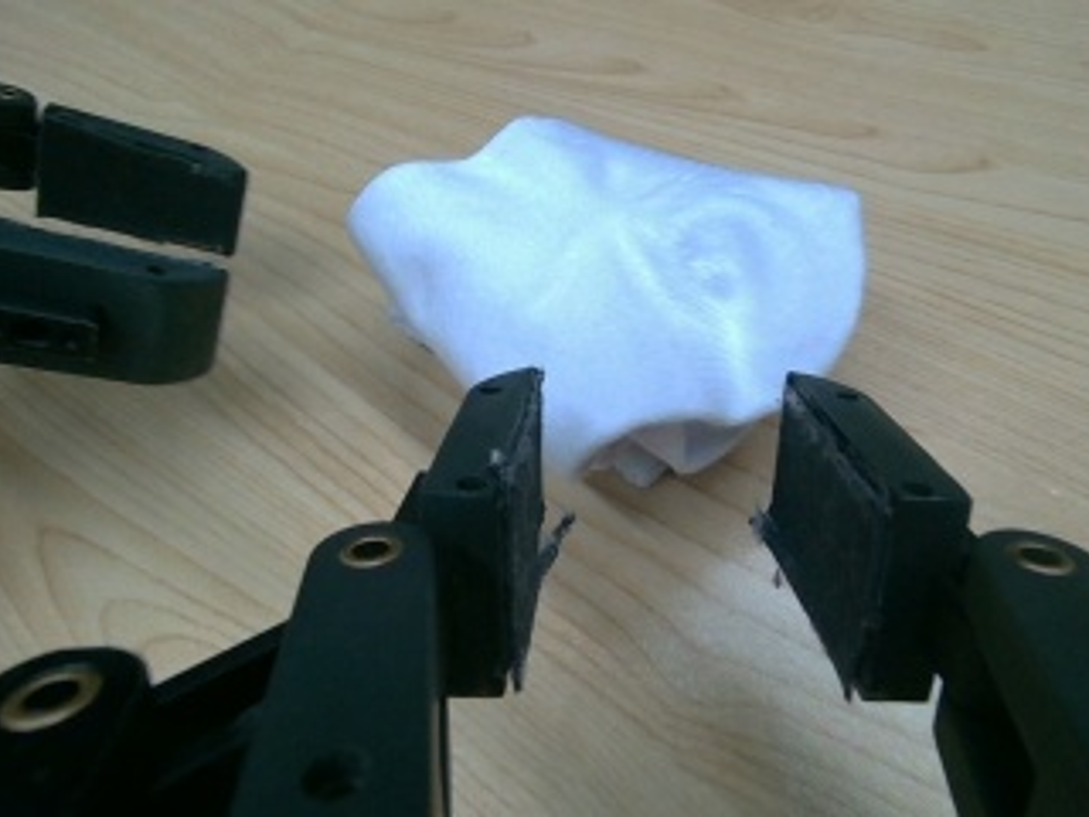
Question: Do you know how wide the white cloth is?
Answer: Roughly 4 in.

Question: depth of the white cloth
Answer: Roughly 6 in.

